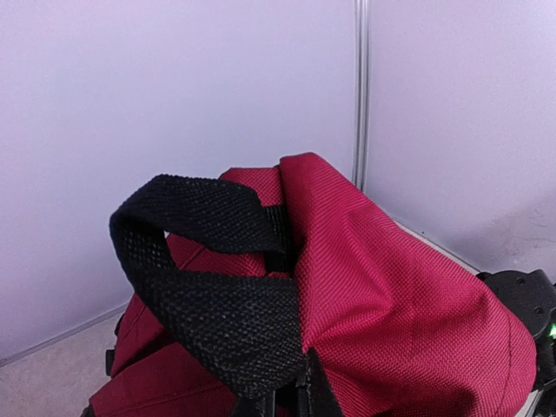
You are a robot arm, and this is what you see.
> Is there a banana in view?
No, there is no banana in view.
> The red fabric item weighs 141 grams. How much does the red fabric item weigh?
141 grams
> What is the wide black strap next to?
The wide black strap is next to the red fabric.
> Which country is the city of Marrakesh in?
Morocco
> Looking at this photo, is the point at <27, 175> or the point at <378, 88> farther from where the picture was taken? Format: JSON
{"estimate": "point at <378, 88>"}
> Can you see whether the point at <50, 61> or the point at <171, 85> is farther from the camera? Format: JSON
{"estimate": "point at <171, 85>"}
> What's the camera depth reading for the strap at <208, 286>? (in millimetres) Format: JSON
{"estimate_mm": 67}
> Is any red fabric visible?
Yes, there is.
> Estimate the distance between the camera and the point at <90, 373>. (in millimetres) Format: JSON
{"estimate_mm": 469}
